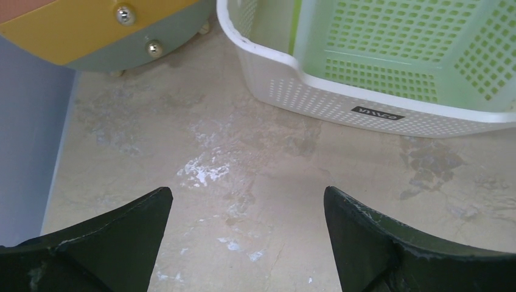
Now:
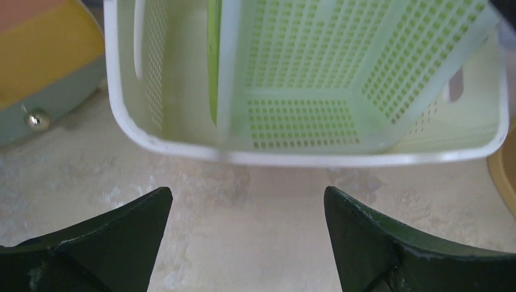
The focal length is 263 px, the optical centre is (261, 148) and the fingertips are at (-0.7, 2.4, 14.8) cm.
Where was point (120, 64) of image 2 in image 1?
out of view
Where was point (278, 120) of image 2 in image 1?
[353, 80]
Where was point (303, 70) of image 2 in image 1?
[389, 35]
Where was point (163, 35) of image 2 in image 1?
out of view
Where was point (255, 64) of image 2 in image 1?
[340, 21]
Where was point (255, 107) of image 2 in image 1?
[333, 65]
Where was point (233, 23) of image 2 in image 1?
out of view
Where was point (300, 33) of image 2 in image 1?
out of view
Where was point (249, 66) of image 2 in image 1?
[333, 23]
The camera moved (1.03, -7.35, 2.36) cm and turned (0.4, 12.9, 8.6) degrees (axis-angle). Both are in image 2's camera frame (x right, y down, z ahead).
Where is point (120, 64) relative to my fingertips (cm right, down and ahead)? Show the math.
Match in image 1: out of view, so can't triangulate
Depth ≈ 19.8 cm
Right of the camera ≈ -10.8 cm
Down from the camera ≈ -6.4 cm
Offset = (right, down, depth) - fingertips = (-10.8, -6.4, 19.8) - (-0.7, 2.4, 14.8) = (-10.1, -8.8, 5.0) cm
Between the fingers? no
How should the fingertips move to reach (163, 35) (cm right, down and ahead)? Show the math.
Match in image 1: out of view, so can't triangulate
Depth ≈ 32.0 cm
Right of the camera ≈ -12.0 cm
Down from the camera ≈ -13.9 cm
Offset = (right, down, depth) - fingertips = (-12.0, -13.9, 32.0) - (-0.7, 2.4, 14.8) = (-11.3, -16.3, 17.2) cm
Between the fingers? no
